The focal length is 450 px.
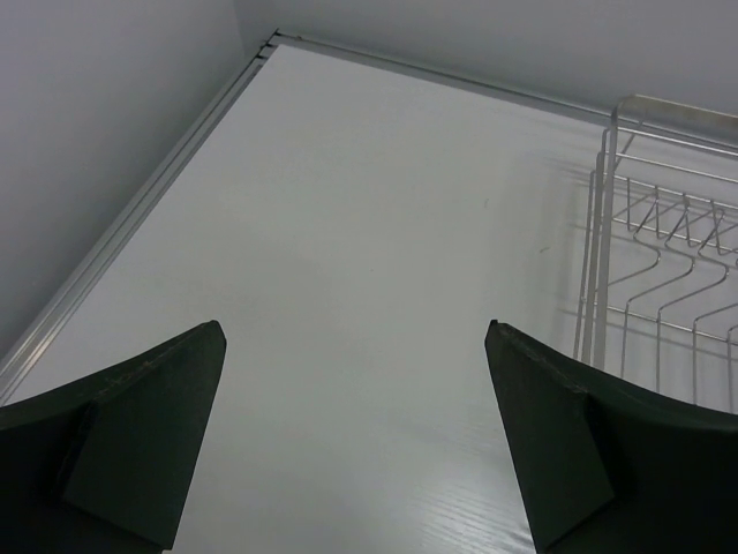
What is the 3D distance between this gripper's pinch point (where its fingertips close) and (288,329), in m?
0.28

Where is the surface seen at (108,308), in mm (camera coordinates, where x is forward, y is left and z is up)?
(429, 253, -30)

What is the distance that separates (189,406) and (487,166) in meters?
0.48

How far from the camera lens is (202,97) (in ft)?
2.19

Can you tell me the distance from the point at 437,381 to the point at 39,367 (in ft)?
1.16

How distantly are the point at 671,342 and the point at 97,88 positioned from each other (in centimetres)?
65.3

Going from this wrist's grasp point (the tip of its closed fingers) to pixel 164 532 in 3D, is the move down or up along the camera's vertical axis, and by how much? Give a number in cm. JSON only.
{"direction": "down", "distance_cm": 4.2}

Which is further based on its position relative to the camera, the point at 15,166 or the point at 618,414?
the point at 15,166

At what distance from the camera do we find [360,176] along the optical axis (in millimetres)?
522

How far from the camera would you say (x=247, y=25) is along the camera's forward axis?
699mm

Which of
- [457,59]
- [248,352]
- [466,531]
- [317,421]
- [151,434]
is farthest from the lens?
[457,59]

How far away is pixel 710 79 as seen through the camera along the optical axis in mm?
546

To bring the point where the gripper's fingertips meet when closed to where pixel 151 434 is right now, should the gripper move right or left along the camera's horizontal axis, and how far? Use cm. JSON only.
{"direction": "left", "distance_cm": 4.3}

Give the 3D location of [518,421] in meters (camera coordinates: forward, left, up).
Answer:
(0.117, -0.038, -0.038)

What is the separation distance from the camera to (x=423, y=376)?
402mm

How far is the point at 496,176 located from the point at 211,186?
0.33m

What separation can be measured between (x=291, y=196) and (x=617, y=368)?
0.37 meters

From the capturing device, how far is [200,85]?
25.78 inches

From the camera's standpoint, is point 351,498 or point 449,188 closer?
point 351,498

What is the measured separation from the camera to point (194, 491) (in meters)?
0.35

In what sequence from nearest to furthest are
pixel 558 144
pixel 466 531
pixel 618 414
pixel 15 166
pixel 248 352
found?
pixel 618 414
pixel 466 531
pixel 248 352
pixel 15 166
pixel 558 144

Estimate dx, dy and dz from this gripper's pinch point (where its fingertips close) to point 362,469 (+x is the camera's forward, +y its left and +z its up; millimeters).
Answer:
(213, 2, -135)

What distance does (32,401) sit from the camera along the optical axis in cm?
8.5

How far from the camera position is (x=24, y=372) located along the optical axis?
1.303 ft

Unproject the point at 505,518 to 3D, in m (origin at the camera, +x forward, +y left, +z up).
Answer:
(0.346, -0.102, -0.186)

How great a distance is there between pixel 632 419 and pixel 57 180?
22.76 inches

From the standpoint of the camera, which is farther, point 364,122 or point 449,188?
point 364,122
